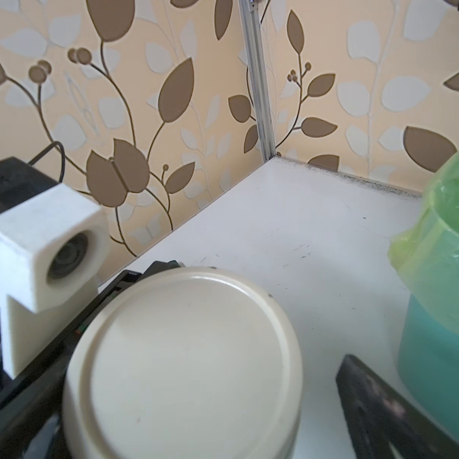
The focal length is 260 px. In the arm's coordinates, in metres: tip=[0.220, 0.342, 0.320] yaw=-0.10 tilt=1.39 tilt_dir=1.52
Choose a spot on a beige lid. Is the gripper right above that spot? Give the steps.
Beige lid: at (182, 357)
Spot straight below the gripper: (208, 371)
Offset right in the picture ≈ -0.005 m
Offset up in the picture ≈ -0.001 m
Picture right, in the arm's axes = (cos(yaw), sin(yaw)) = (cos(-0.10), sin(-0.10)) = (0.995, -0.100)
Picture up, in the arm's axes = (-sin(yaw), cos(yaw)) = (0.100, 0.995)
Move = offset right · picture right + offset up · picture up = -0.005 · (0.995, -0.100) + (-0.001) · (0.100, 0.995) = (-0.005, 0.000) m
Target = tip + move = (0.220, 0.342) + (-0.005, 0.000) = (0.215, 0.342) m
Distance to move = √((-0.005)² + 0.000²) = 0.005 m
Lined up (within 0.02 m)? 0.005 < 0.02, so yes
